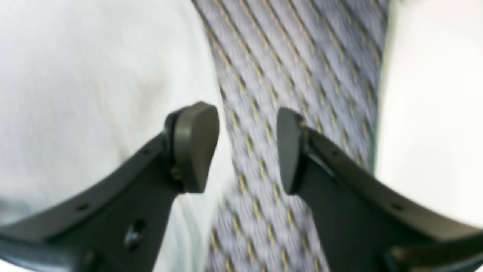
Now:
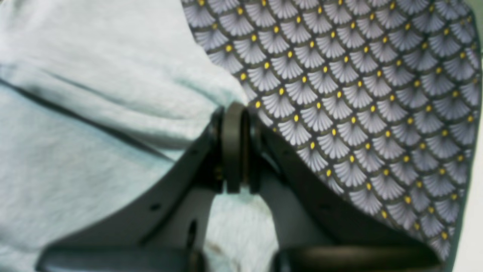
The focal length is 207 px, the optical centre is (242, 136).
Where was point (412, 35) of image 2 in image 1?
out of view
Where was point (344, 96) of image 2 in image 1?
[270, 37]
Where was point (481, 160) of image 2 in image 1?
[394, 92]
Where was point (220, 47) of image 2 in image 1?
out of view
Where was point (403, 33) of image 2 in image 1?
out of view
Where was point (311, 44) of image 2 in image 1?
out of view
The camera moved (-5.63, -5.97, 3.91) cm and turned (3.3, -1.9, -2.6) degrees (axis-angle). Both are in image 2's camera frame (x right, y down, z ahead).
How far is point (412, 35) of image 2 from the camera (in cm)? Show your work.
Match in image 1: out of view, so can't triangulate
Estimated depth: about 21.5 cm
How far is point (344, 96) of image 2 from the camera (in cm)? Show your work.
Match in image 1: (270, 37)
Lens distortion: small
Corrected for the turn = (270, 37) rotated by (-3.3, 1.9, 2.6) degrees = (280, 52)
Shift in x = 280 - 344 = -64 px
Pixels from centre = 280 - 242 = 38 px
Depth = (focal length * move right - pixels from centre * move ahead) / shift = (207 * (-5.63) - 38 * 3.91) / (-64) = (-1165.41 - 148.58) / (-64) = -1313.99 / (-64) = 20.5 cm
